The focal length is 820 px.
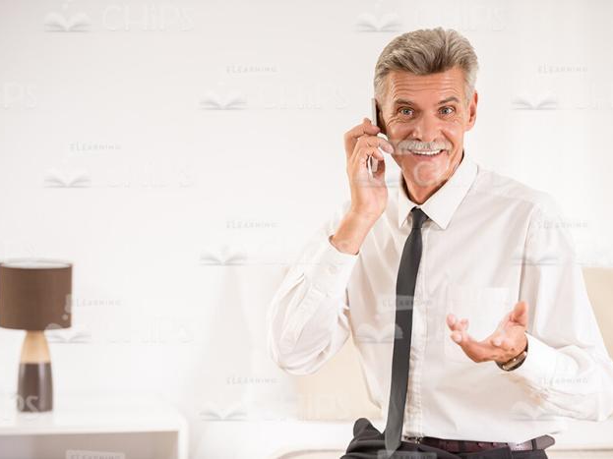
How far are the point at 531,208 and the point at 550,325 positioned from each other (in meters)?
0.28

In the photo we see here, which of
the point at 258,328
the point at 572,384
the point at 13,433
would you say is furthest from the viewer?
the point at 258,328

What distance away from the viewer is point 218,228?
3.20 metres

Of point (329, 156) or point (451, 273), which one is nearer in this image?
point (451, 273)

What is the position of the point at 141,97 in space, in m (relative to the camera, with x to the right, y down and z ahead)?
(-0.64, -0.51, 3.16)

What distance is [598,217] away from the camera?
3.37 meters

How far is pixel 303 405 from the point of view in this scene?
10.1 ft

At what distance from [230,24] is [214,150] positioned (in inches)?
19.4

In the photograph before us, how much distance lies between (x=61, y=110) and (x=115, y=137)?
0.23 metres

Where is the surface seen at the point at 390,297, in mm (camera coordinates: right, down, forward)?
(213, 173, 2089)

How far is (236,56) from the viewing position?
3.17m

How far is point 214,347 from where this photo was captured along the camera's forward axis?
324 cm

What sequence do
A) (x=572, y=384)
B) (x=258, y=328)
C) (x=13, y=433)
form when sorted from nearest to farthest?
(x=572, y=384) → (x=13, y=433) → (x=258, y=328)

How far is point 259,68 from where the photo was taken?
3.17 meters

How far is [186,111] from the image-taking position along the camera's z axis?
3179 millimetres

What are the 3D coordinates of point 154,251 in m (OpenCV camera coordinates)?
(-0.59, 0.08, 3.19)

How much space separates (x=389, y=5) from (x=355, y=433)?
5.92ft

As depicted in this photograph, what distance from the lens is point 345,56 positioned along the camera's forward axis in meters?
3.19

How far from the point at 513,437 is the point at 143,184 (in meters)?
1.82

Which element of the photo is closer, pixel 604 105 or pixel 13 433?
pixel 13 433

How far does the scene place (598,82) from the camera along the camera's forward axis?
3.35 metres

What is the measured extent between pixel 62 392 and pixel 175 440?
570 millimetres
